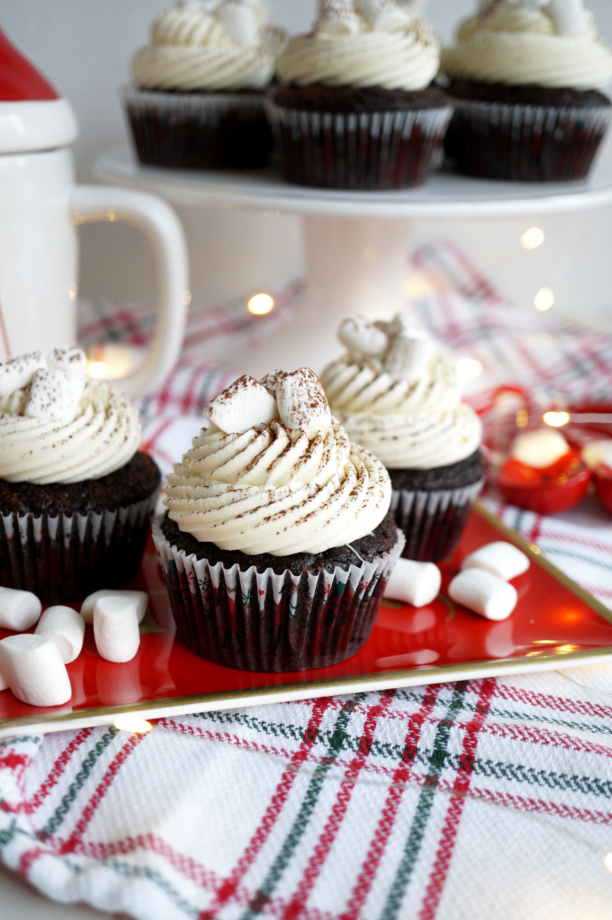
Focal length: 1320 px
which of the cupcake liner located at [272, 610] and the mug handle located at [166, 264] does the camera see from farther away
the mug handle
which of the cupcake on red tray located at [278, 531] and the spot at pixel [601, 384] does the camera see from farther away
the spot at pixel [601, 384]
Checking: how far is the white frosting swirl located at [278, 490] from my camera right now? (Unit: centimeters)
approx. 36.3 centimeters
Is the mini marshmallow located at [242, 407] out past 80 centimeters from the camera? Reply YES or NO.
NO
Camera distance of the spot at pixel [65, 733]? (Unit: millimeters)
approx. 354 millimeters
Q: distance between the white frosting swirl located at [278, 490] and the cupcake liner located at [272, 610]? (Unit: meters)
approx. 0.035 meters
